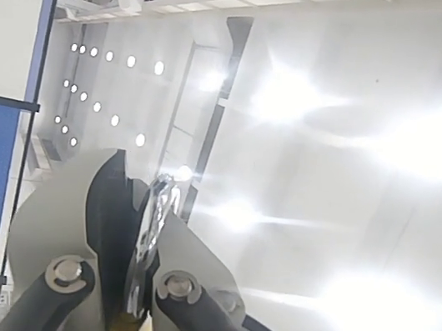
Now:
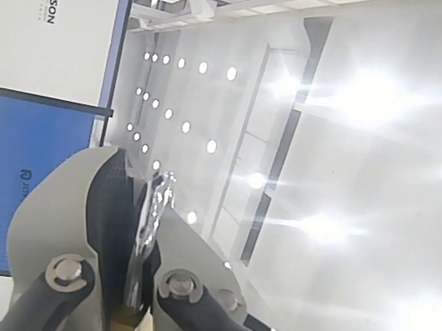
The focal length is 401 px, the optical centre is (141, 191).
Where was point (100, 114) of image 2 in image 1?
[26, 109]
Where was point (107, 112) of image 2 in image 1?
[33, 106]
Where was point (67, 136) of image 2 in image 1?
out of view
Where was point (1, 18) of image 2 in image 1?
out of view
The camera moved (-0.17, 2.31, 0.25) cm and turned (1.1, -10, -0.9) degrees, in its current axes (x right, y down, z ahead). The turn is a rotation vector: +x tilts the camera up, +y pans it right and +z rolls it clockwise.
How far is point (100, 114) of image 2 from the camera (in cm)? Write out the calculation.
In image 1: (26, 109)
Lens distortion: small
Without the rotation = (26, 109) rotated by (-1.1, 10, 0.9) degrees = (100, 118)
Parallax in y = 118 − 114 = 4 px, too small to triangulate
Depth by eye ≈ 310.9 cm
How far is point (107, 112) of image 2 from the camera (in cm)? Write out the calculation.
In image 1: (33, 106)
Lens distortion: small
Without the rotation = (33, 106) rotated by (-1.1, 10, 0.9) degrees = (107, 115)
Parallax in y = 115 − 112 = 3 px, too small to triangulate
Depth by eye ≈ 310.9 cm
